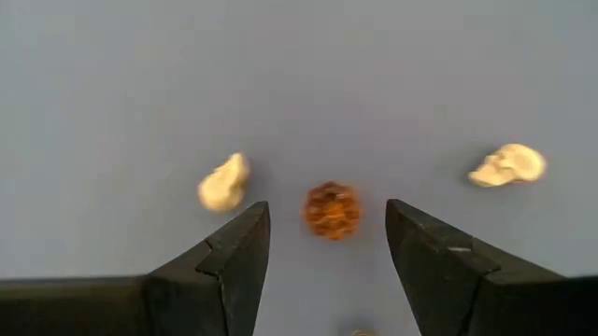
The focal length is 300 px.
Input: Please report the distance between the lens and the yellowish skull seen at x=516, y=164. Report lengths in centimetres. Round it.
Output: Relative to the camera, the yellowish skull seen at x=516, y=164 sits at a depth of 11 centimetres.
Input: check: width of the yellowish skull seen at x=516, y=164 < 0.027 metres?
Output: yes
